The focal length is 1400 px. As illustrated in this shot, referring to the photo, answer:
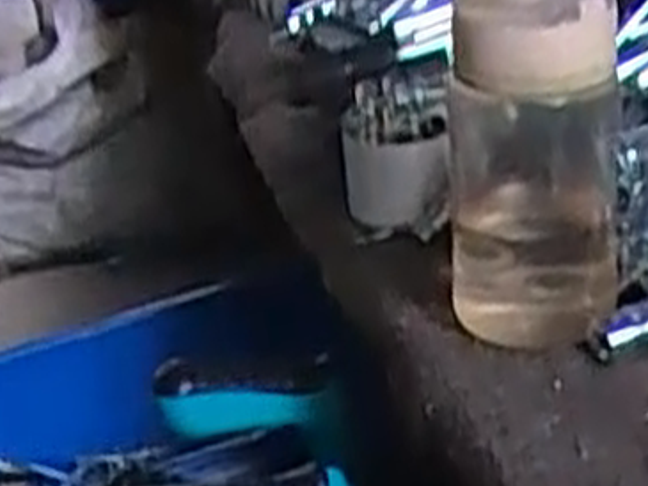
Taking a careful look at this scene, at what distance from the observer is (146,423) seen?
109.0 centimetres

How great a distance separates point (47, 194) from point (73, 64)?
299mm

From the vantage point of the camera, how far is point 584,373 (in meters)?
0.570

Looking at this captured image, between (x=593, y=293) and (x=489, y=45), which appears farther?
(x=593, y=293)

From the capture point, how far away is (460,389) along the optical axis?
22.38 inches

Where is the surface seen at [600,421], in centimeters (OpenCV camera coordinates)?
(10.8, 6.9, 53.8)

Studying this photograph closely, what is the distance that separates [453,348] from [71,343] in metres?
0.562

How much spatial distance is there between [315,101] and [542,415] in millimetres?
394

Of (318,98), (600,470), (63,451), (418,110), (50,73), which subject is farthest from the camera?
(50,73)

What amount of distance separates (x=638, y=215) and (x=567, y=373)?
0.088 meters

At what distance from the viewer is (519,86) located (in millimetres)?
550

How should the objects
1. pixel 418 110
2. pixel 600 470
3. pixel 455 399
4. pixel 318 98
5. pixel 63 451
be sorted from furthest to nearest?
pixel 63 451 → pixel 318 98 → pixel 418 110 → pixel 455 399 → pixel 600 470

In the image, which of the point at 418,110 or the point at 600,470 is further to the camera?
the point at 418,110

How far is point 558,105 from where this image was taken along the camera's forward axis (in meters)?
0.555

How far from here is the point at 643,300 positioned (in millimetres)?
584

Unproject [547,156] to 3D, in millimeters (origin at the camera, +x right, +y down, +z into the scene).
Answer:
(94, -36, 585)

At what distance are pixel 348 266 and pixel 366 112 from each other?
8.1cm

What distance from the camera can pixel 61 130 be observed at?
80.00 inches

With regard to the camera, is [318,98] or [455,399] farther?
[318,98]

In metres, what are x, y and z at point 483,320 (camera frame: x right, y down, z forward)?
(0.070, 0.034, 0.612)

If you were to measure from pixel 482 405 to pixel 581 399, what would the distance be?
0.130 feet

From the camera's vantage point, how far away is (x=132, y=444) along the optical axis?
3.587 feet

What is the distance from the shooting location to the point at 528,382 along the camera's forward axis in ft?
1.855
